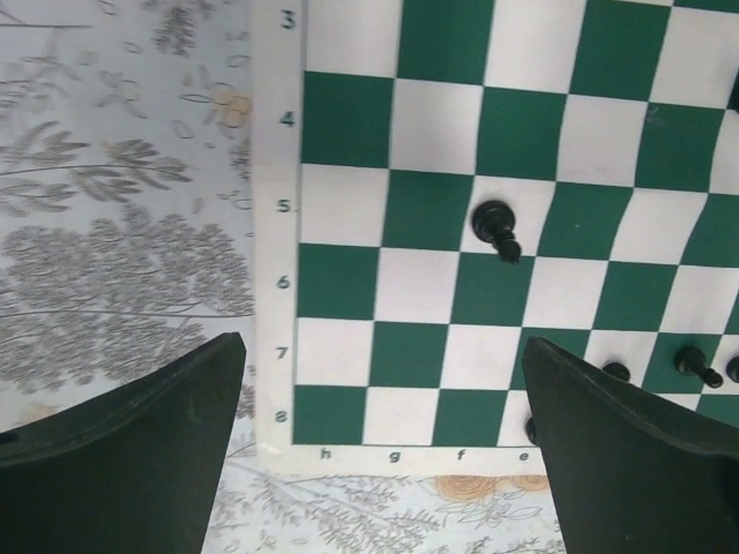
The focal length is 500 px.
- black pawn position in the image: [495, 225]
